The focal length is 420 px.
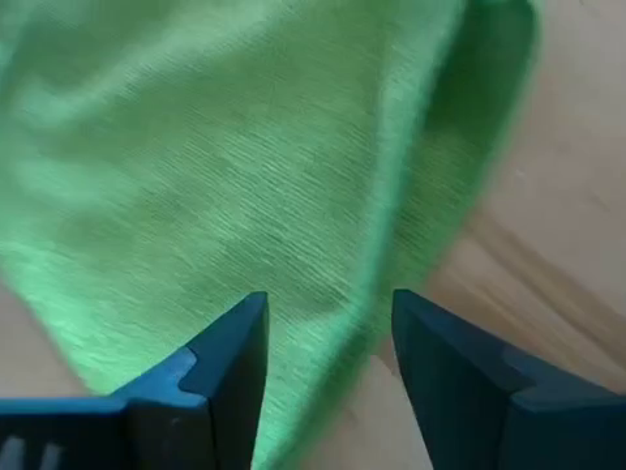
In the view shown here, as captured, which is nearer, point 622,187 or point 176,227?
point 622,187

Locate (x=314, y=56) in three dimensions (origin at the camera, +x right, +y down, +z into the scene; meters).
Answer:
(0.000, -0.062, 0.148)

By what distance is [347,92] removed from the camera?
142 millimetres

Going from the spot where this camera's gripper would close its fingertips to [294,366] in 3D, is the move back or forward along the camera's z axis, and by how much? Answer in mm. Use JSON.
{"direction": "forward", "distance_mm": 30}

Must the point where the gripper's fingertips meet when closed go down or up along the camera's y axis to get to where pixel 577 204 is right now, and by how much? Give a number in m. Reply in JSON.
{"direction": "up", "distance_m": 0.027}

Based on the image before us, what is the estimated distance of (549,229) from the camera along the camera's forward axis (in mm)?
114

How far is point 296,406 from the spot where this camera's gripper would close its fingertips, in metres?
0.048

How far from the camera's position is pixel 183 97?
172mm

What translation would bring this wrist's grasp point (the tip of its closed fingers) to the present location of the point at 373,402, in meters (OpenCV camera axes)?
(0.013, 0.033, 0.021)

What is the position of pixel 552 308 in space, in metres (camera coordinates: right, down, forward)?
(0.062, 0.019, 0.112)

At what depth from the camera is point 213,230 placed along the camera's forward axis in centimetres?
15.9

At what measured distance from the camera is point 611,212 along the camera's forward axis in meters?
0.108

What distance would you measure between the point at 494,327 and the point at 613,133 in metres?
0.058

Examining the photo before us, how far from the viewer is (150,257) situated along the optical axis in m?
0.173

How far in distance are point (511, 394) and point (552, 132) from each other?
3.25 inches

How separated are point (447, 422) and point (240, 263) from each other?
0.307 ft

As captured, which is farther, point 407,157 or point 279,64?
point 279,64

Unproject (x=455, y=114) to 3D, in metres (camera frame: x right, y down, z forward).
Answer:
(0.042, -0.035, 0.126)

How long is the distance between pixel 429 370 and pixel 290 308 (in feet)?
0.218

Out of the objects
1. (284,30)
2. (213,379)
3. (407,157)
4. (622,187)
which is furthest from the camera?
(284,30)

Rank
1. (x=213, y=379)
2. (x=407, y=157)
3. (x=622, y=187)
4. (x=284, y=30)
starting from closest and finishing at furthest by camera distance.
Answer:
(x=213, y=379)
(x=622, y=187)
(x=407, y=157)
(x=284, y=30)

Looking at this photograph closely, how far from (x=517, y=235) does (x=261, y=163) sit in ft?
0.281

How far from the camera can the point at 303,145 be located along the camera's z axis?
14.7 cm

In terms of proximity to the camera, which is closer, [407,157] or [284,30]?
[407,157]

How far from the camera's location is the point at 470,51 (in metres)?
0.125

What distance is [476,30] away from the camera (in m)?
0.125

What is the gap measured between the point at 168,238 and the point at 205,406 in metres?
0.125
